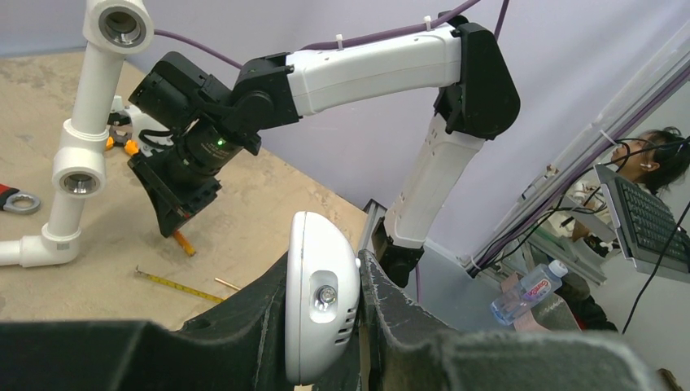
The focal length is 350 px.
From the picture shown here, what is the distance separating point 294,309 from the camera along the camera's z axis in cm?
9.4

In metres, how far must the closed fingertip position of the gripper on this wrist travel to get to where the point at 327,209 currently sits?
0.61

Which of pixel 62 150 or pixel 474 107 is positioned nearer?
pixel 62 150

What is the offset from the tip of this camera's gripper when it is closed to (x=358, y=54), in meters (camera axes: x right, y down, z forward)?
(0.016, -0.167, 0.200)

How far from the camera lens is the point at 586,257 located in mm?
1275

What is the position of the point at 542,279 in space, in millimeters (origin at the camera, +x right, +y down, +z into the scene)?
(391, 165, 708)

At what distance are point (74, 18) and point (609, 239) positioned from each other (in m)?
1.23

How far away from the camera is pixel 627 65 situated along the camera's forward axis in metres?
0.68

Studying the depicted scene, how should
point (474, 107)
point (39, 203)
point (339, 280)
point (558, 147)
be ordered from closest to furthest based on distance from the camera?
point (339, 280) < point (474, 107) < point (39, 203) < point (558, 147)

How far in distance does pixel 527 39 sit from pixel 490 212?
390 mm

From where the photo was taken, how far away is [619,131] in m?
0.66

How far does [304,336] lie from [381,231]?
46.2cm

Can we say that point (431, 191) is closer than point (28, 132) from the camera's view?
Yes

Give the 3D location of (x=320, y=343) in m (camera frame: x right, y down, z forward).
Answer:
(-0.008, 0.039, 0.094)

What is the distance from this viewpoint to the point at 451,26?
0.36 m

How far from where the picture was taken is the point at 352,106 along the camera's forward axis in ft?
2.55

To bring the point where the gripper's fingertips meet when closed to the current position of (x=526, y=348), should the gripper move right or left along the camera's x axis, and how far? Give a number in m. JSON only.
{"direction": "right", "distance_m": 0.026}

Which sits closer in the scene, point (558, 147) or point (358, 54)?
point (358, 54)

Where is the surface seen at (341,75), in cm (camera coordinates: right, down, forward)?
(-0.9, -12.5, 35.6)

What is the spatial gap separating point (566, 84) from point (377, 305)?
79.5 cm

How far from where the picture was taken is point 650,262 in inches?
22.50

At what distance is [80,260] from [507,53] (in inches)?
31.04

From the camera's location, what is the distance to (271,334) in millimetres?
88

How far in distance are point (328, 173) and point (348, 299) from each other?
0.78m

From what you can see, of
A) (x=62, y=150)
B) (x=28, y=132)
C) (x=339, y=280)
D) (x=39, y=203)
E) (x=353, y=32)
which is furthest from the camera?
(x=353, y=32)

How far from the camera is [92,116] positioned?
29.8cm

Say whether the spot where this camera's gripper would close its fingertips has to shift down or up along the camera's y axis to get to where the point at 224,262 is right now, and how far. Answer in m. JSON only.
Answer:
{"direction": "down", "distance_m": 0.070}
